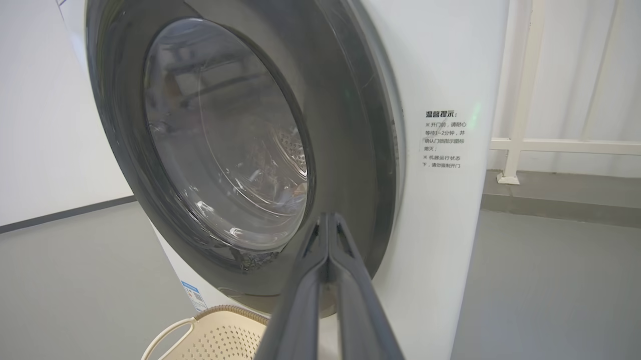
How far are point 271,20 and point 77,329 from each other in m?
0.879

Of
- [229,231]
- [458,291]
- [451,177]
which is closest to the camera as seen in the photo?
[451,177]

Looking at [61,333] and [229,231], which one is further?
[61,333]

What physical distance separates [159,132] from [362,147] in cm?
33.2

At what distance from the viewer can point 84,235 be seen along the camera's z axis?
104.6cm

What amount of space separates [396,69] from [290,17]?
8.0cm

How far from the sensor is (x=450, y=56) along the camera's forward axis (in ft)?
0.513

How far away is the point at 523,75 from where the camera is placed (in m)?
0.667

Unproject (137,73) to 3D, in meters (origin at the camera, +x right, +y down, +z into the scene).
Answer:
(-0.225, -0.130, 0.297)

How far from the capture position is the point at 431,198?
19.5 cm

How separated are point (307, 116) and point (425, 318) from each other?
0.734 ft

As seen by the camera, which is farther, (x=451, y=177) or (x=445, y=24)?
(x=451, y=177)

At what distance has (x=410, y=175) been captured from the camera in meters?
0.197

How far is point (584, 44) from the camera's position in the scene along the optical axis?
2.072 feet

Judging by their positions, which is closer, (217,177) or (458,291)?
(458,291)

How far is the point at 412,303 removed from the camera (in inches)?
9.44

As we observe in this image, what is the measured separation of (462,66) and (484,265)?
2.177ft

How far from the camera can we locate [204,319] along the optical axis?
1.477 feet

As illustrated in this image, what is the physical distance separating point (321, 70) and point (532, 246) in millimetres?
846

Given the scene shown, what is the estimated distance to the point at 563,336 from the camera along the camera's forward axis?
451 mm

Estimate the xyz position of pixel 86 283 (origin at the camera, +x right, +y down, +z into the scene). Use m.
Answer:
(-0.738, 0.334, 0.743)

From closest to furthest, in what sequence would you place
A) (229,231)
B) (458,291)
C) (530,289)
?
1. (458,291)
2. (229,231)
3. (530,289)

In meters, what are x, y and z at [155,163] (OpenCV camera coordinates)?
(-0.254, -0.023, 0.377)
